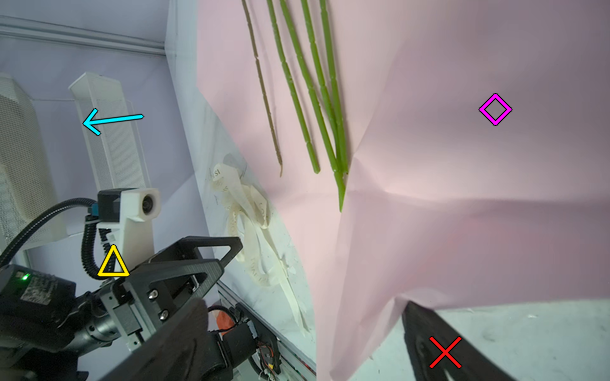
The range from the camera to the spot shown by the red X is 2.6 inches.
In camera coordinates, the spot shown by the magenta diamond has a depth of 4.1 inches.
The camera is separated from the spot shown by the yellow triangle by 9.0 inches.
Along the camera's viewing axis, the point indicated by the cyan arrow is 21.7 inches out.
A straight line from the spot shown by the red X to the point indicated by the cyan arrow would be 31.4 inches long.
